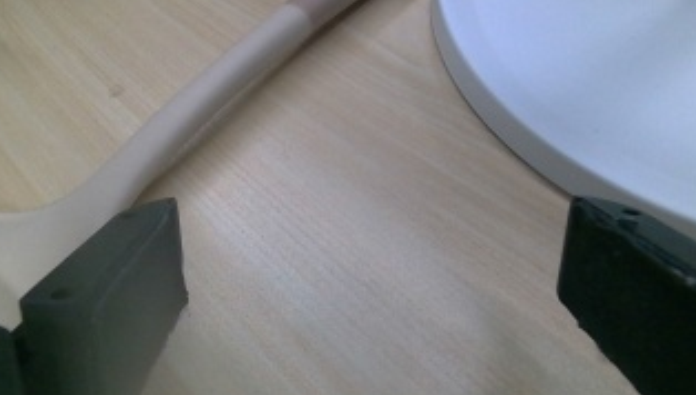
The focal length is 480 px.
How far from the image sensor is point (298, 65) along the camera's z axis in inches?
6.99

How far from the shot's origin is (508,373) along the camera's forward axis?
0.12 m

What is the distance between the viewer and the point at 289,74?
0.17 metres

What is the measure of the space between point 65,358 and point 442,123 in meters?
0.13

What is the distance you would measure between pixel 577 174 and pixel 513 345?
0.170 feet

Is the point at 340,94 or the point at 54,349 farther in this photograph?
the point at 340,94

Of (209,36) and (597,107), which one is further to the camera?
(209,36)

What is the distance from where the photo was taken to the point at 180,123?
0.15 meters

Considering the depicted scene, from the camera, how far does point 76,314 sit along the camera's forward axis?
6.0 cm

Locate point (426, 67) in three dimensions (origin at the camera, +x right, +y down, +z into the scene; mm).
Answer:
(28, -47, 174)

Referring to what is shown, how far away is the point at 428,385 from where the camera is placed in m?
0.12

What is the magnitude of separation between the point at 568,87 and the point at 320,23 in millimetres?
87

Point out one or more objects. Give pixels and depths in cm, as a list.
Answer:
- spoon (191, 116): 15.2 cm

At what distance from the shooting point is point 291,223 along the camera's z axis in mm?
144

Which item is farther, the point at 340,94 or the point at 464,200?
the point at 340,94

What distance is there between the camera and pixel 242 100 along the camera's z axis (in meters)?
0.17

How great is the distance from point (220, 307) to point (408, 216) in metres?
0.06

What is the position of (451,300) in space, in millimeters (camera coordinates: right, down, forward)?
(27, 28, 130)
